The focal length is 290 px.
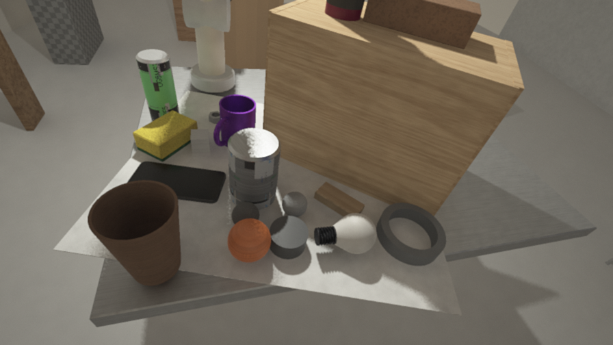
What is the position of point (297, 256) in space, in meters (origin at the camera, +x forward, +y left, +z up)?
(0.410, 0.012, -0.118)

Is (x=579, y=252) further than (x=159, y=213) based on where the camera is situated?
Yes

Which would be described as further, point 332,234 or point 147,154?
point 147,154

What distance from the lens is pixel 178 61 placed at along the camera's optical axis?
2547mm

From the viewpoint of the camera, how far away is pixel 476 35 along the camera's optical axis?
0.47 meters

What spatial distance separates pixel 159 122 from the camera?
0.52 meters

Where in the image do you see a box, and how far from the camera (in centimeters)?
(427,18), 40.3 centimeters

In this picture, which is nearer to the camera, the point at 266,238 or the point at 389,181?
the point at 266,238

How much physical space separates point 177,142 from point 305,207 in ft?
0.86

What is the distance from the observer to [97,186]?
146.0 cm

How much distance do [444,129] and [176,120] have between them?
448 mm

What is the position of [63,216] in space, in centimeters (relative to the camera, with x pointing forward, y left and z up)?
(131.3, 109.0, -19.8)

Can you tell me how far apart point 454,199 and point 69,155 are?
1876mm

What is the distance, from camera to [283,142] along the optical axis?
53.5 cm

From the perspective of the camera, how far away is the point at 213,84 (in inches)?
26.72

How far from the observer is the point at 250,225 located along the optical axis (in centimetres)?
37.0

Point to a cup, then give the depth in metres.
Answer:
(136,220), 0.350 metres

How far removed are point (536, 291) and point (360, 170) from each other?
146.0 centimetres

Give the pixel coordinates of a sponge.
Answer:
(165,135)

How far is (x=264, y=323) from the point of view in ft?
3.65
